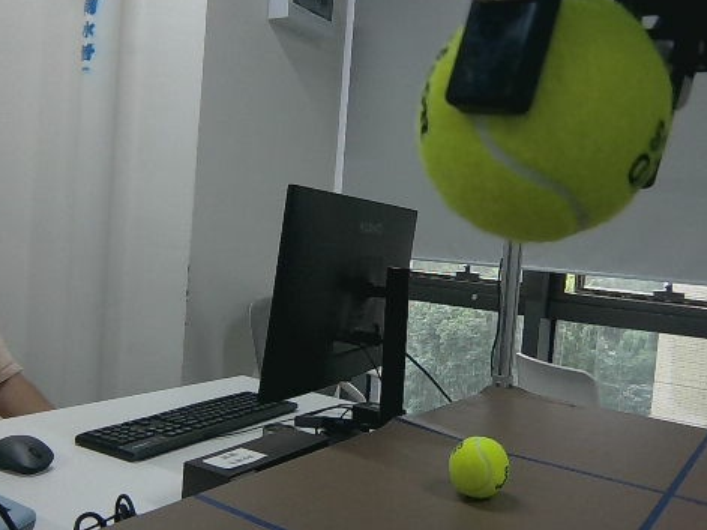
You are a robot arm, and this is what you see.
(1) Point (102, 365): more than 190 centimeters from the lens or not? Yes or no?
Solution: Yes.
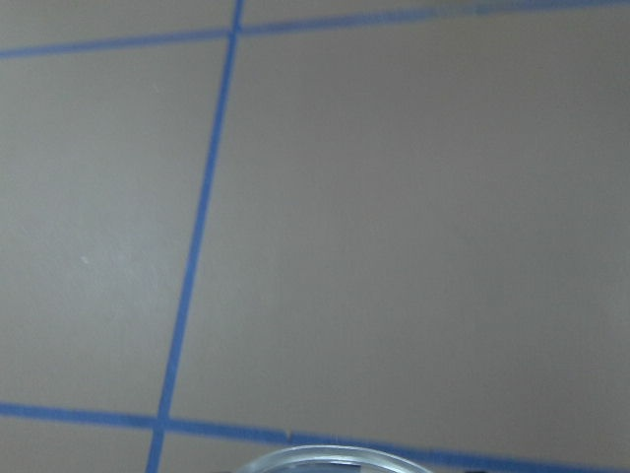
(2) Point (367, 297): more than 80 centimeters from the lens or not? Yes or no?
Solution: No.
